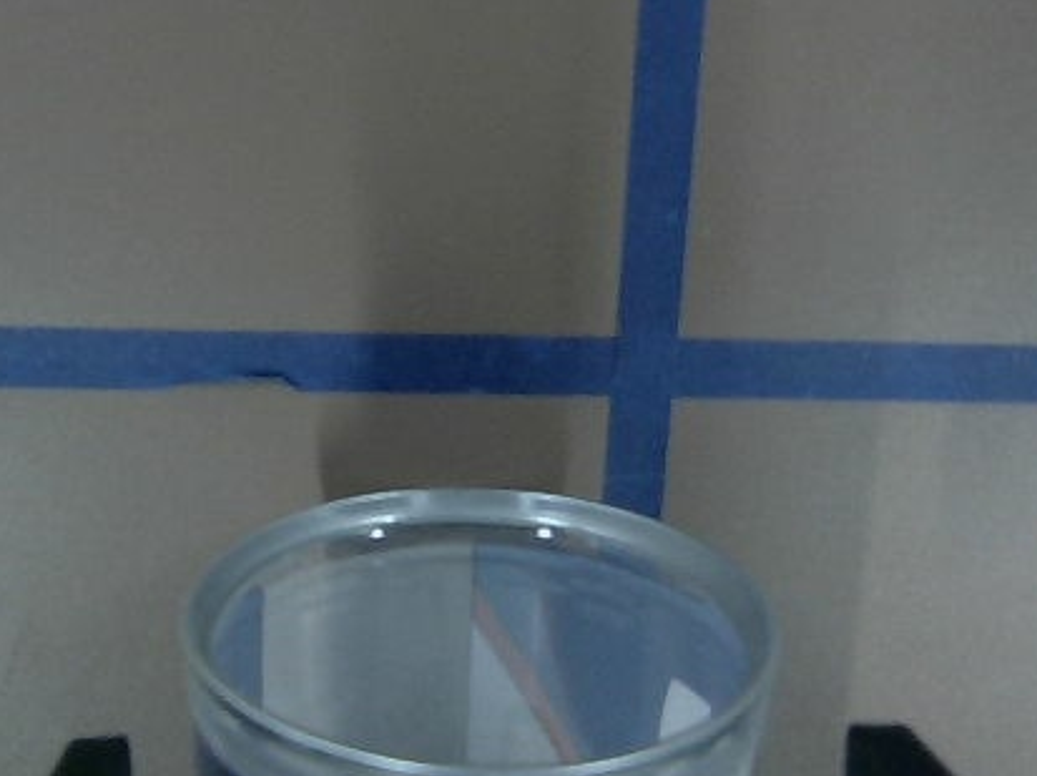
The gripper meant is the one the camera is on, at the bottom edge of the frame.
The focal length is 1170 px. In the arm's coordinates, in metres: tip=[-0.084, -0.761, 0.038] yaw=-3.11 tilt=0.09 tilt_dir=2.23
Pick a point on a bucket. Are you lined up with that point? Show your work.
Bucket: pixel (475, 699)
Going straight down, the gripper lands at: (456, 647)
Gap right in the image ≈ 0.004 m
Gap up in the image ≈ -0.011 m
Image right, in the arm's axes = (cos(yaw), sin(yaw)) = (cos(-3.11), sin(-3.11)) = (-1.000, -0.032)
Image up, in the arm's axes = (-sin(yaw), cos(yaw)) = (0.032, -1.000)
Move = gap right × image right + gap up × image up = 0.004 × (-1.000, -0.032) + (-0.011) × (0.032, -1.000) = (-0.004, 0.011) m
Goal = tip + move = (-0.084, -0.761) + (-0.004, 0.011) = (-0.088, -0.750) m
Distance to move = √((-0.004)² + 0.011²) = 0.012 m
Lined up (within 0.02 m)? 0.012 < 0.02, so yes
